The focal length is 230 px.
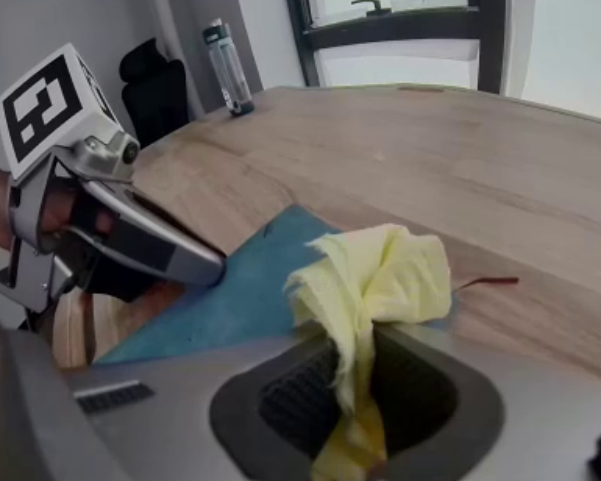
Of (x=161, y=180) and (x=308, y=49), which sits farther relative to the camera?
(x=308, y=49)

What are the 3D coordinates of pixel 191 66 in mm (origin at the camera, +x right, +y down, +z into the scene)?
(-767, -1066, 1272)

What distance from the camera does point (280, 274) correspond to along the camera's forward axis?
0.540ft

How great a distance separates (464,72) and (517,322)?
889 millimetres

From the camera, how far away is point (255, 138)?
0.423 metres

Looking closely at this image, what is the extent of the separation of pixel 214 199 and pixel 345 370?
25.9 centimetres

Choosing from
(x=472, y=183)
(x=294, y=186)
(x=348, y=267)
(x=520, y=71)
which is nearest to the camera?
(x=348, y=267)

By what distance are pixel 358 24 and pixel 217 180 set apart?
3.080 feet

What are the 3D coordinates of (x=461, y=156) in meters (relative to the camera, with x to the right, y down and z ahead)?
(0.170, -0.087, 0.202)

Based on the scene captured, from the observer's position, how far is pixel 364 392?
100mm

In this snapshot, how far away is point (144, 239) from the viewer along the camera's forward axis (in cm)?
14.3

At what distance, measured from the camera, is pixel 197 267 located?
0.164 meters

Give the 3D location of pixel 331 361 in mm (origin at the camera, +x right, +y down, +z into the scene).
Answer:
(11, 48, 90)

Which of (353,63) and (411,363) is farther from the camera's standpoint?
(353,63)

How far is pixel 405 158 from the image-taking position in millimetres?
231

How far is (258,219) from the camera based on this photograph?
9.23 inches

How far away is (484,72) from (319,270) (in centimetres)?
82.1

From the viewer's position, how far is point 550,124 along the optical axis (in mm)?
190

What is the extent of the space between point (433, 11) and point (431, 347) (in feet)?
3.119

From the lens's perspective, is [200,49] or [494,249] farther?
[200,49]

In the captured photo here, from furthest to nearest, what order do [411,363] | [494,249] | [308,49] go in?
[308,49] > [494,249] > [411,363]

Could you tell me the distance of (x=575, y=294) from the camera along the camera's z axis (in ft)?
0.264

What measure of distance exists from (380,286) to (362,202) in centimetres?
11.8
